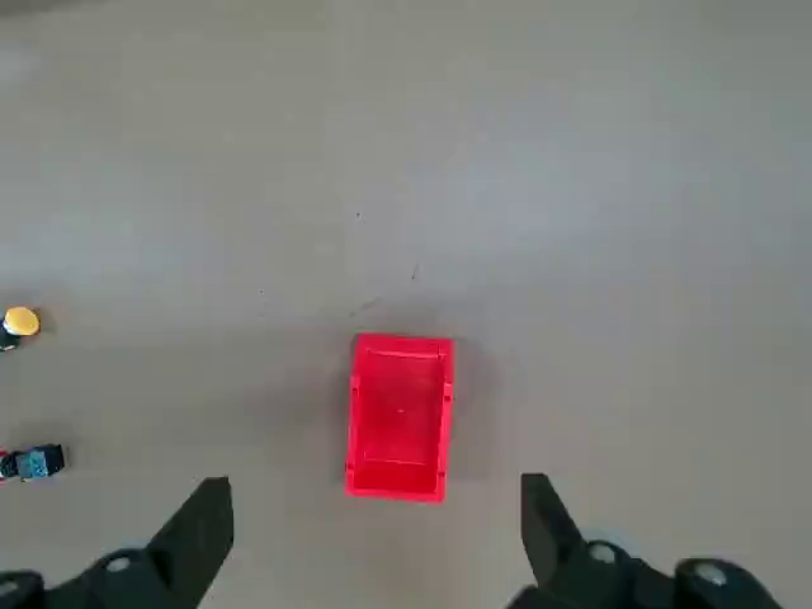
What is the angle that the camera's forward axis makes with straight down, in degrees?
about 8 degrees

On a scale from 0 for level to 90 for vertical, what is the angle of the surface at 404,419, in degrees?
about 1 degree

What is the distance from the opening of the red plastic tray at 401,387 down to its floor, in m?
about 0.07 metres

